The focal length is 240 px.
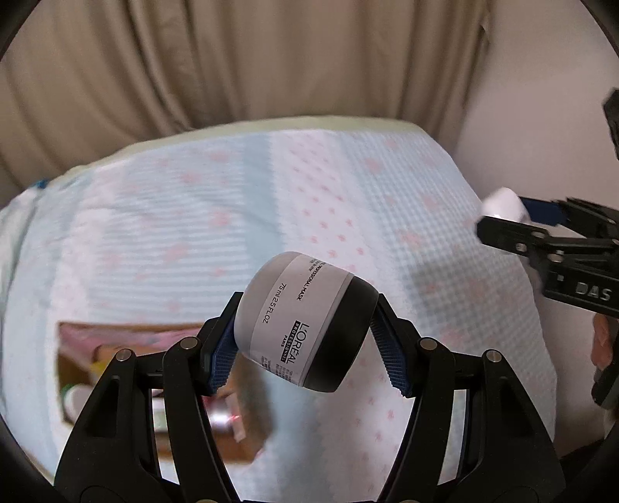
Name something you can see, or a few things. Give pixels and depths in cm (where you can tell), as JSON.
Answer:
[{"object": "black lid", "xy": [342, 335], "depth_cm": 8.0}, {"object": "cardboard box", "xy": [240, 453]}]

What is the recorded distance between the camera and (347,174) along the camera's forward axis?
49.6cm

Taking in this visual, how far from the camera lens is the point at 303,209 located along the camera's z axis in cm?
43.7

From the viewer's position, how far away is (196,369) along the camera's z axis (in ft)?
0.213

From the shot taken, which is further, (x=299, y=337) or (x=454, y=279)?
(x=454, y=279)

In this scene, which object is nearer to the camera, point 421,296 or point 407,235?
point 421,296

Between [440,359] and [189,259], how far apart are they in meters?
0.391

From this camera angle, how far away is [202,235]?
0.396 metres

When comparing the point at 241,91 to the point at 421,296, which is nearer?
the point at 421,296

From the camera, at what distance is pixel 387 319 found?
3.50 inches

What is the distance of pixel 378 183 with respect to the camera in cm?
48.8

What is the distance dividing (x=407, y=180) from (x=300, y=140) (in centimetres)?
27.6

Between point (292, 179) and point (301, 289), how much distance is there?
41.9 cm

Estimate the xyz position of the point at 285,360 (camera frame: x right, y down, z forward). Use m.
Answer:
(-0.008, 0.043, 0.080)

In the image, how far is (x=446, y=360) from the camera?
0.063 meters

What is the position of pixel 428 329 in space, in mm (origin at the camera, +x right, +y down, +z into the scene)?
(185, 132, 315)

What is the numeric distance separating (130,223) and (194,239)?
0.595 feet

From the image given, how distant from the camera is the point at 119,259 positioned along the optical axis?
13.96 inches
